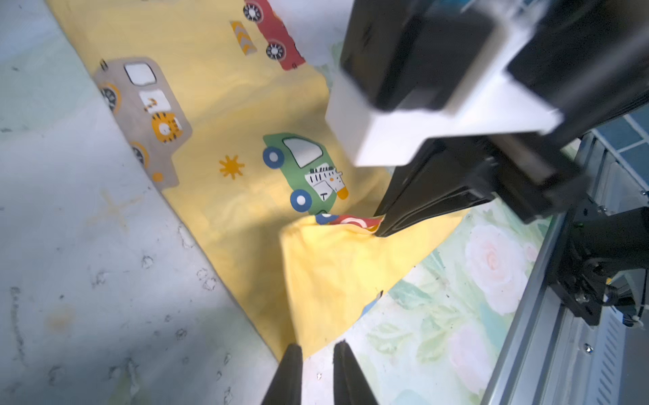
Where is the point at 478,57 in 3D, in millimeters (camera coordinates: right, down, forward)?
(45, -42, 63)

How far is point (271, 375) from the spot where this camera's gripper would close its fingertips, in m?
0.07

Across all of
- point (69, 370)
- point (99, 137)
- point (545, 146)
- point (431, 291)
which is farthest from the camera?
point (431, 291)

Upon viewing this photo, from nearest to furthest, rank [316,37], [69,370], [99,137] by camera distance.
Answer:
[69,370] < [99,137] < [316,37]

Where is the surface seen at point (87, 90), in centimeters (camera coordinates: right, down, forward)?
(-16.4, -8.4, 16.2)

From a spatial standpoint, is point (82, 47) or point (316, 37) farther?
point (316, 37)

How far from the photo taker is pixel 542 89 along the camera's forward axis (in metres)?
0.10

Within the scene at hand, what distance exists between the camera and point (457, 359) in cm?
19.5

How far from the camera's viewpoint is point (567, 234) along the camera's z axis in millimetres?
293

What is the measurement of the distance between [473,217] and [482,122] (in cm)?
21.8

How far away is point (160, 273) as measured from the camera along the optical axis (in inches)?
5.64

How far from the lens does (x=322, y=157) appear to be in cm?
20.2

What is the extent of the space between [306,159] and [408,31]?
146mm

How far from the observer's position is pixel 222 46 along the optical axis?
21.0 centimetres

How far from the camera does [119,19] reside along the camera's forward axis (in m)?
0.18

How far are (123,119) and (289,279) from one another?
161 mm

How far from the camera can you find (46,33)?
6.50 inches

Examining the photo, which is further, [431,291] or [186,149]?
[431,291]

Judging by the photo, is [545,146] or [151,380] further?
[151,380]

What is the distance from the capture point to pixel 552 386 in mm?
221

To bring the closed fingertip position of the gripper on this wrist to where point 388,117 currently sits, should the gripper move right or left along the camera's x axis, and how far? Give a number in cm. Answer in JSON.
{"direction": "right", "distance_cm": 2.1}

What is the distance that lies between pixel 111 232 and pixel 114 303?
1.61 inches

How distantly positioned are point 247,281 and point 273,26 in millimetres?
247

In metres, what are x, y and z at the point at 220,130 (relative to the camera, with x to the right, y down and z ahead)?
(-0.077, -0.064, 0.181)

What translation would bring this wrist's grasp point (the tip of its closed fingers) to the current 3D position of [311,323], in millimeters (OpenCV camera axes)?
(-4, 16, 55)

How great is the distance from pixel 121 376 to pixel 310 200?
0.494 ft

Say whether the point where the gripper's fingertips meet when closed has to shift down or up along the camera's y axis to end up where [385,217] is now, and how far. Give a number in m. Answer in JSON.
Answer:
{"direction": "up", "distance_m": 0.050}
